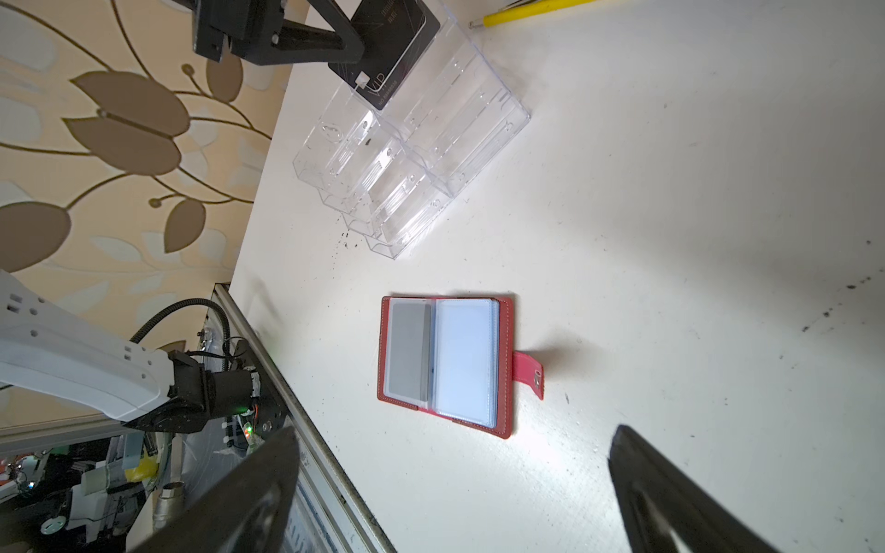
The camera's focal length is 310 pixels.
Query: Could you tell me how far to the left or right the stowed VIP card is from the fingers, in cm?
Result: Left 4.2 cm
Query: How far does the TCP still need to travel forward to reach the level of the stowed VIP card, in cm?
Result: 23.0 cm
